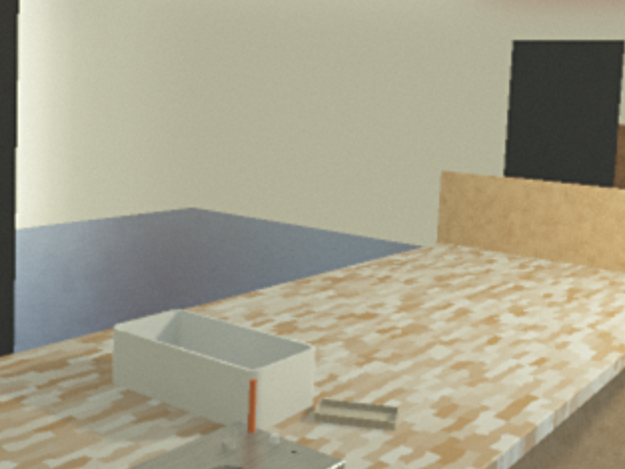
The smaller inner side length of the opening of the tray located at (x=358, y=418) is 4.9 cm.
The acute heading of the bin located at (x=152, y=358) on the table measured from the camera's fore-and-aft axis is 54 degrees.
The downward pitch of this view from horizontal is 10 degrees.
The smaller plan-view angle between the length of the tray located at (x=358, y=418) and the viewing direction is 80 degrees.
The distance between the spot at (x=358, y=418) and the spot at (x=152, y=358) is 28.7 cm.
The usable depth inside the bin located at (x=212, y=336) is 7.4 cm.
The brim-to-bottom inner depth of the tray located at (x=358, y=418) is 1.0 cm.
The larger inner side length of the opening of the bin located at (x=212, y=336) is 26.0 cm.
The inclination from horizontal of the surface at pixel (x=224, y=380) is 90 degrees.
